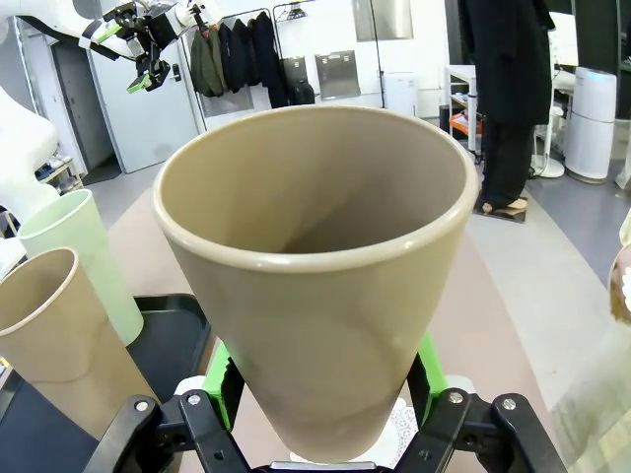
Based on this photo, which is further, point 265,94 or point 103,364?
point 265,94

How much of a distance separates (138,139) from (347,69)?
2534 millimetres

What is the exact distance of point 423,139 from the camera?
0.100 meters

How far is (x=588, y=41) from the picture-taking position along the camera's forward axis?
286.3 centimetres

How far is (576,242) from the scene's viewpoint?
1.611m

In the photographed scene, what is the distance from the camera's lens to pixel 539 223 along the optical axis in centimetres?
181.8

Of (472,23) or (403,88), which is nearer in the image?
(472,23)

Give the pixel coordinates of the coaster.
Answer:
(403, 439)

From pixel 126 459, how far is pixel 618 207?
273.9cm

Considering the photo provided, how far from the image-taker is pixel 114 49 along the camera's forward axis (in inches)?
22.40

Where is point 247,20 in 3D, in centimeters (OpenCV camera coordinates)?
(-70.6, -229.3, 307.8)

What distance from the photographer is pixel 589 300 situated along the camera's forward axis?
1.279 metres

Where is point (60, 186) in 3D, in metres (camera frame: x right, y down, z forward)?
(-2.368, -0.546, 2.664)

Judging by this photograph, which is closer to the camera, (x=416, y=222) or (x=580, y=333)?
(x=416, y=222)

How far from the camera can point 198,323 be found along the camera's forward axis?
1.163 ft

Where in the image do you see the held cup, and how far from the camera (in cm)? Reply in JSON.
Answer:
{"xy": [315, 286], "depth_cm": 6.2}

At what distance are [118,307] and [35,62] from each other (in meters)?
5.049

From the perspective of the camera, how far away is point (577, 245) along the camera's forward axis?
5.226ft

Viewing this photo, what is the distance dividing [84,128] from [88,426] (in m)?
5.431
